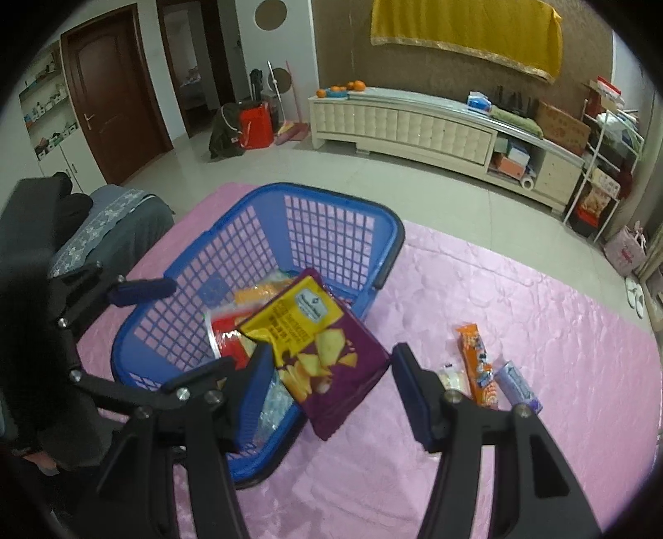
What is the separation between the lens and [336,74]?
1.381 meters

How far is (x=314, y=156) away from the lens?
4.956 ft

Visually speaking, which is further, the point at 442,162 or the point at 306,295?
the point at 442,162

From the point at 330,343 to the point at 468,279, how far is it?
0.289 meters

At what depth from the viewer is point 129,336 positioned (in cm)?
16.9

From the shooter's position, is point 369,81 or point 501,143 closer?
point 501,143

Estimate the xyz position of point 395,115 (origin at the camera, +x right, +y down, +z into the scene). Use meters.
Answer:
(0.354, -0.934, 1.175)

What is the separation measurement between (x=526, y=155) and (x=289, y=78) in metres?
1.713

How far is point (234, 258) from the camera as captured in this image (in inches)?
10.82

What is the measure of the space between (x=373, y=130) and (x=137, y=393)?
1.593 meters

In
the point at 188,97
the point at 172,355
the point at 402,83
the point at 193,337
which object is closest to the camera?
the point at 172,355

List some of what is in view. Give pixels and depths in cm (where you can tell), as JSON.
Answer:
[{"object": "orange snack bar", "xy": [477, 365], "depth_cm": 23.5}, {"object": "purple-and-yellow chip bag", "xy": [327, 353], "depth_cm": 11.6}, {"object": "pink cover", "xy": [538, 315], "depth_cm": 27.8}, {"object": "blue mesh basket", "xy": [331, 195]}, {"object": "grey-covered chair", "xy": [104, 223]}, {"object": "red-and-yellow snack packet", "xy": [223, 332], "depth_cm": 22.3}]

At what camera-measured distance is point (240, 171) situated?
1.489m

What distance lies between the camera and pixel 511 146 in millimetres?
989

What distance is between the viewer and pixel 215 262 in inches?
9.87

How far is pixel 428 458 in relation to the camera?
0.648 ft

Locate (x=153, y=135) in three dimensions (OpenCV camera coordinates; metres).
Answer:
(-1.976, -1.606, 1.921)

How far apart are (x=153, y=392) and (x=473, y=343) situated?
0.292 meters
